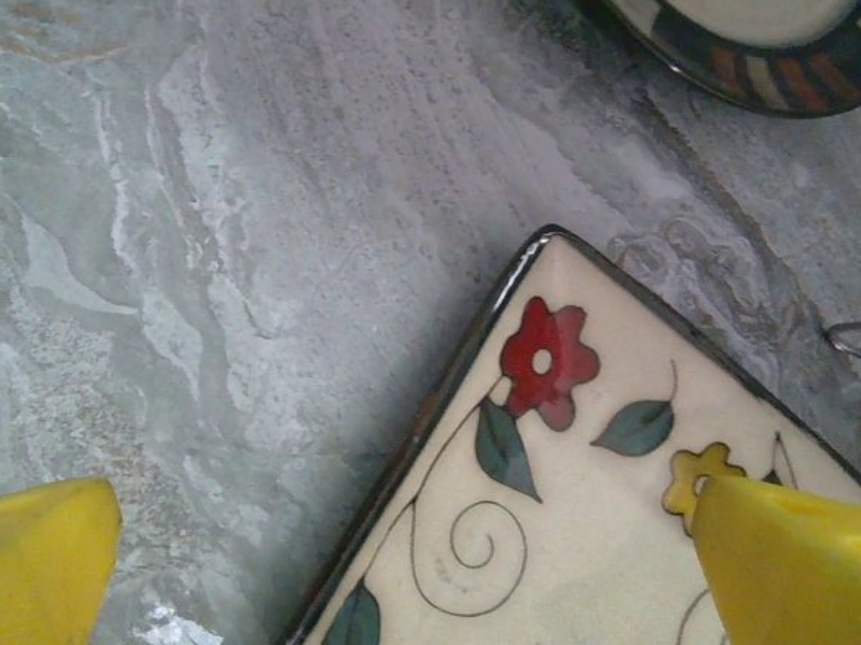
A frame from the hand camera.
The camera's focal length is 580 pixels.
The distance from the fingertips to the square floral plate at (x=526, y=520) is 106 mm.
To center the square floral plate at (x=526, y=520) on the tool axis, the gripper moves 39 mm to the right and 73 mm down.
